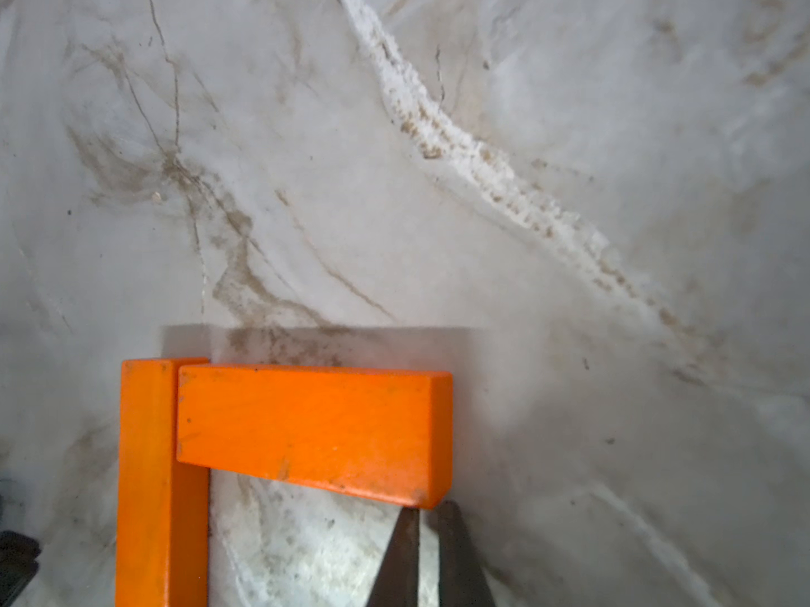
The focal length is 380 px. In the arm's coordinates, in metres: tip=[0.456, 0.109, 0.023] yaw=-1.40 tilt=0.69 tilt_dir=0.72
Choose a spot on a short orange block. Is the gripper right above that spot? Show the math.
Short orange block: at (312, 427)
Spot straight below the gripper: (432, 524)
Offset right in the picture ≈ -0.030 m
Offset up in the picture ≈ 0.021 m
Picture right, in the arm's axes = (cos(yaw), sin(yaw)) = (cos(-1.40), sin(-1.40)) = (0.170, -0.985)
Picture up, in the arm's axes = (-sin(yaw), cos(yaw)) = (0.985, 0.170)
Move = offset right × picture right + offset up × picture up = -0.030 × (0.170, -0.985) + 0.021 × (0.985, 0.170) = (0.016, 0.033) m
New position = tip + move = (0.456, 0.109) + (0.016, 0.033) = (0.472, 0.142) m
Distance to move = √(0.016² + 0.033²) = 0.037 m
Lined up (within 0.02 m)? 0.037 ≥ 0.02, so no
